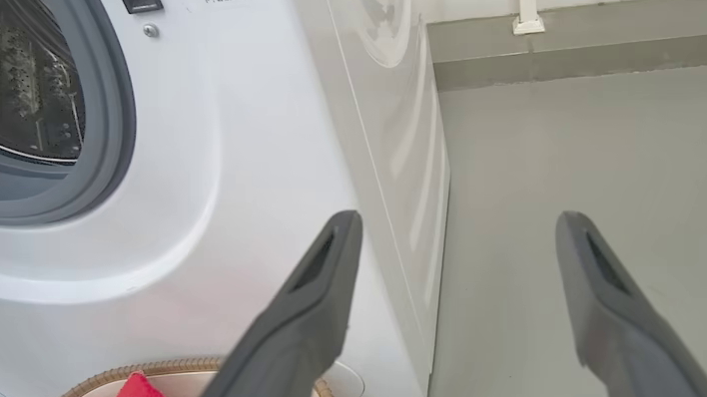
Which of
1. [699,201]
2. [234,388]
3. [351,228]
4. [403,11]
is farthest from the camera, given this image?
[699,201]

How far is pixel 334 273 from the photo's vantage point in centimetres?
8.6

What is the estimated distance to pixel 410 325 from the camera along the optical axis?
1.604 ft

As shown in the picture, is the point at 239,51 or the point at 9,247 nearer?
the point at 239,51

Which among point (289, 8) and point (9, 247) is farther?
point (9, 247)

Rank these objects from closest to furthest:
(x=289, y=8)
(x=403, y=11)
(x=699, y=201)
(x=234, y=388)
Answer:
(x=234, y=388)
(x=289, y=8)
(x=403, y=11)
(x=699, y=201)

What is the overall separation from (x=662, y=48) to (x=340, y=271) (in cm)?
107.0

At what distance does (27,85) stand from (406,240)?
0.526 metres

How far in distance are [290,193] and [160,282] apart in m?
0.167

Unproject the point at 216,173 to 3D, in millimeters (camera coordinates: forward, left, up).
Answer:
(365, 96, 19)

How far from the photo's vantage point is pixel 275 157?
1.124ft

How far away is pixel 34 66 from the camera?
67.7cm

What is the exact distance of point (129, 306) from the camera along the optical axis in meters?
0.489

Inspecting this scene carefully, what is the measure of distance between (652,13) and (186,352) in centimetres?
110.3

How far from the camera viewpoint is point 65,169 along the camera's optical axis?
1.682 ft

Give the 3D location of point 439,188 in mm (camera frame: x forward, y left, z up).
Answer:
(708, -126, 14)

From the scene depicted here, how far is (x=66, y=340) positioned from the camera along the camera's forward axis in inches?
21.70

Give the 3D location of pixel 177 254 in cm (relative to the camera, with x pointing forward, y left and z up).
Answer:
(43.5, 14.2, -4.5)

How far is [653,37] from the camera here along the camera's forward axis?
0.887m

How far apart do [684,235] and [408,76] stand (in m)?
0.438

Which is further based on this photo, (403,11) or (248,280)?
(403,11)

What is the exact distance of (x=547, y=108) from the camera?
0.911m

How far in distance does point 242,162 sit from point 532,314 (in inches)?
16.36
